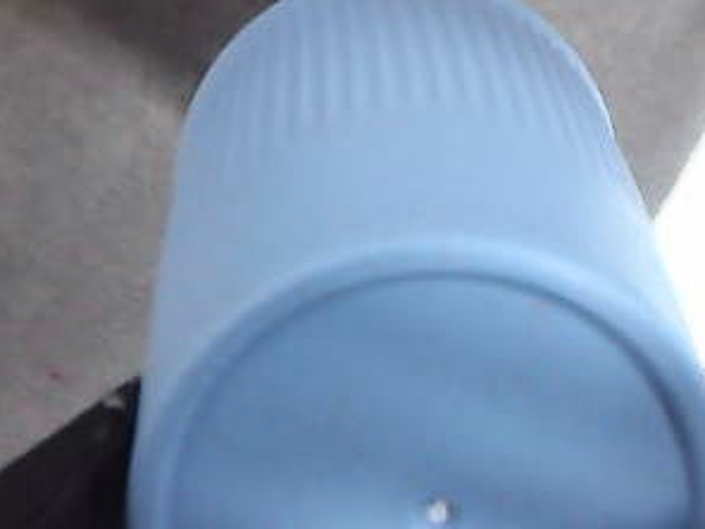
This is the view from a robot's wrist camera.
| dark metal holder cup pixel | not found |
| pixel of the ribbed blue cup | (420, 365) |
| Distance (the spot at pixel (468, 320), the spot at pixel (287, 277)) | 16 mm |
